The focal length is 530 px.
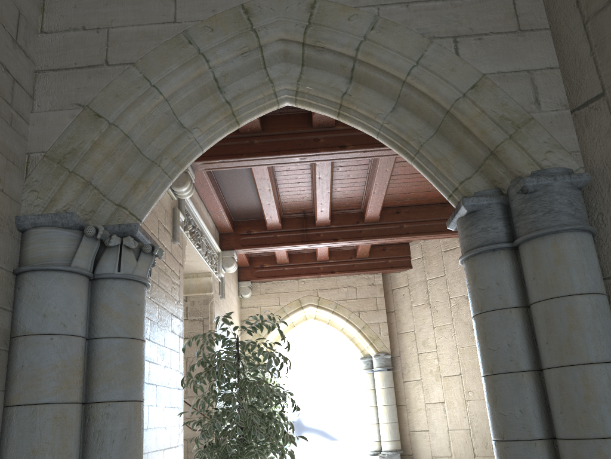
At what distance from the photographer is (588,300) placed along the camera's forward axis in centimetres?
180

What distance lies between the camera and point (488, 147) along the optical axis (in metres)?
2.08

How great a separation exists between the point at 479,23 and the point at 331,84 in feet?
2.14

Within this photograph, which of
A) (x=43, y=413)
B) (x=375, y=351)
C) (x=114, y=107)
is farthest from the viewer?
(x=375, y=351)

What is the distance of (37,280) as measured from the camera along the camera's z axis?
1875 millimetres

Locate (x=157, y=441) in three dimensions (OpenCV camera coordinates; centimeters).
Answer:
(-96, 121, 342)

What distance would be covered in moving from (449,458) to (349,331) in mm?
2141

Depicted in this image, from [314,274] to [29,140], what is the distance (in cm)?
584

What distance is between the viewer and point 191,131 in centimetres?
225

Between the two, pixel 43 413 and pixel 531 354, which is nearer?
pixel 43 413

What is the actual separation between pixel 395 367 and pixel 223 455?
5017 millimetres

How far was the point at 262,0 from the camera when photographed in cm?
225

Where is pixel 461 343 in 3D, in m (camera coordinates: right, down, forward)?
(2.06, 1.18, 6.98)

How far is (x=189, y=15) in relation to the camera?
2.24 m

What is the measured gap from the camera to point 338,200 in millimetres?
6129

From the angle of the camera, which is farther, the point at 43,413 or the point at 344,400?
the point at 344,400

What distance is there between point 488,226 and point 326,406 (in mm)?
7580

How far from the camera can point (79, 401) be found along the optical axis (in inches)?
73.4

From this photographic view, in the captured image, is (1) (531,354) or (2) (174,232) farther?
(2) (174,232)

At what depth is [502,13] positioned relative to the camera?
7.19 feet

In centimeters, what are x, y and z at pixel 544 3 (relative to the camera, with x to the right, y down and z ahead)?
(103, -108, 228)

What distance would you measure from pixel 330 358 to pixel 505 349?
7.58m

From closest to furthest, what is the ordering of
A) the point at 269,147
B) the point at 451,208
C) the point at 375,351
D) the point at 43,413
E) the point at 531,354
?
the point at 43,413 → the point at 531,354 → the point at 269,147 → the point at 451,208 → the point at 375,351
